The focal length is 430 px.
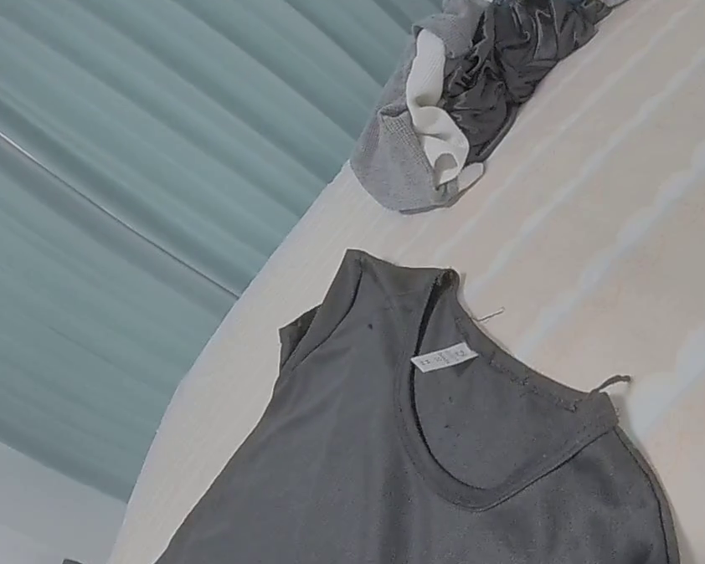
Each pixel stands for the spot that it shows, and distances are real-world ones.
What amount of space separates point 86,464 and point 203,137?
1.910 meters

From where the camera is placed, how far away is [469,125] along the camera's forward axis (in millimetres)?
401

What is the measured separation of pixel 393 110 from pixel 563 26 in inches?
7.89

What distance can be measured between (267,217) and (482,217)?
4.918 ft

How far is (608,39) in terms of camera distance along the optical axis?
35.9 cm

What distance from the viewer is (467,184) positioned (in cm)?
38.9

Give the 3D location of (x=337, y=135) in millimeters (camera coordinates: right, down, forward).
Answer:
(-68, -539, 1633)

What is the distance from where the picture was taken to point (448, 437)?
204 mm

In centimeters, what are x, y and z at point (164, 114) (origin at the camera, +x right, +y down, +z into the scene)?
(-69.7, -61.6, 157.2)

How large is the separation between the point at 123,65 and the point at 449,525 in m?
1.819

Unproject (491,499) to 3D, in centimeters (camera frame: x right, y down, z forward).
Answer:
(5.4, 8.8, 15.5)

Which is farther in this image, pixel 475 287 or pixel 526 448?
pixel 475 287

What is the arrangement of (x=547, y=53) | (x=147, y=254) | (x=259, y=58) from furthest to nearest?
1. (x=147, y=254)
2. (x=259, y=58)
3. (x=547, y=53)

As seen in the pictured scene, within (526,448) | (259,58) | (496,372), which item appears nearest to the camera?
(526,448)

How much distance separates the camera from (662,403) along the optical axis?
4.71 inches

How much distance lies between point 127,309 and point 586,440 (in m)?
2.051

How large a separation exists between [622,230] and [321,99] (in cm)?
154.6

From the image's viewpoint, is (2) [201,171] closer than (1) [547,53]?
No

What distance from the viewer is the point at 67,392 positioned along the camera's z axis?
2.042 m

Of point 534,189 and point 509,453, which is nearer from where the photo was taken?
point 509,453

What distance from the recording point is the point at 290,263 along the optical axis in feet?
3.160

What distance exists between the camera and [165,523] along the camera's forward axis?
638mm

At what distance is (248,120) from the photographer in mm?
1597
